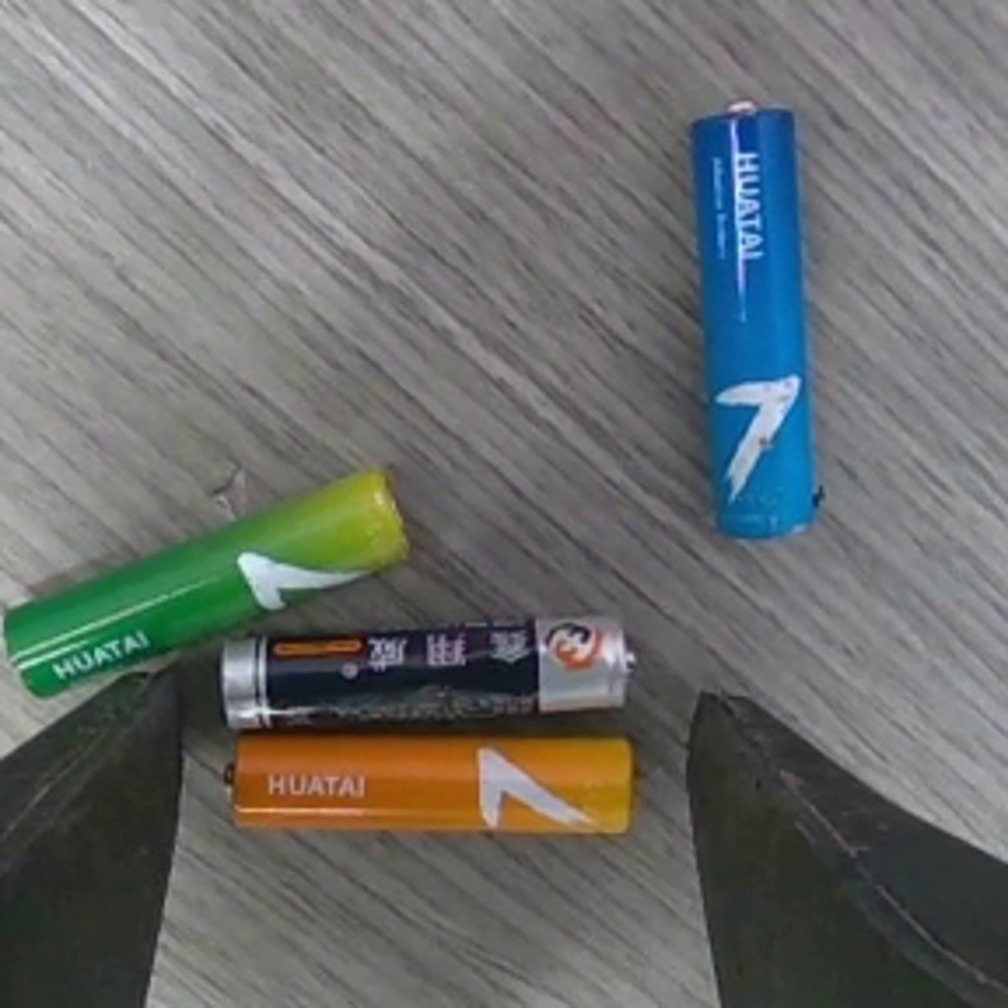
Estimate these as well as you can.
What's the overall length of the orange battery at x=299, y=782 (centimetres)? -> Around 4.2 cm.
Quick question, how long is the green battery at x=330, y=537 (centimetres)? -> Around 4.3 cm.
To pick up the green battery at x=330, y=537, how wide is it across (centimetres)? -> Around 1.0 cm.
Looking at the picture, what's the actual width of the orange battery at x=299, y=782 (centimetres)? -> Around 1.0 cm.
Let me check the distance from the green battery at x=330, y=537 to the orange battery at x=299, y=782. (in centimetres) -> Around 2.7 cm.
The green battery at x=330, y=537 — depth (centimetres)? -> Around 13.9 cm.
